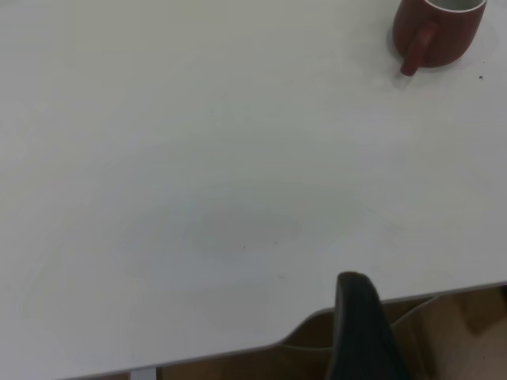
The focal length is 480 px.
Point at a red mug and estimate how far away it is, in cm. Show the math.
Location: (433, 31)
Edges: (393, 38), (473, 38)
Size in pixels = 473 − 393 = 80 px
Actual size ≈ 8.5 cm
Distance = focal length × actual size ÷ size in pixels = 480 × 8.5 ÷ 80 = 51.0 cm
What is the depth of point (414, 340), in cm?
125.8
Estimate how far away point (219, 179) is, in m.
0.52
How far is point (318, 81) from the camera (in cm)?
56.8
